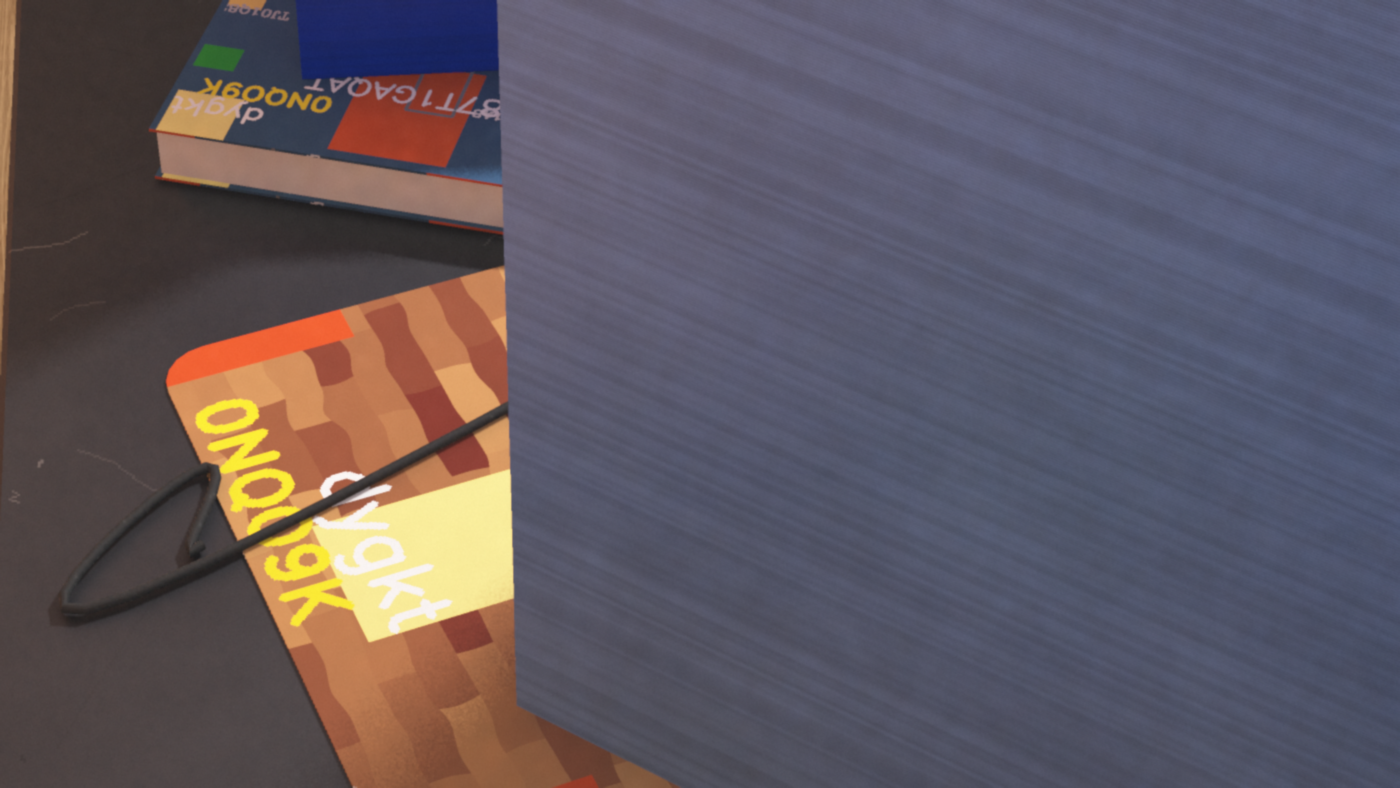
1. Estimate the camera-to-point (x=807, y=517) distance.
675 mm
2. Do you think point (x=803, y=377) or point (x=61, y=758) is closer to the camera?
point (x=803, y=377)
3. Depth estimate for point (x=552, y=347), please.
688 mm
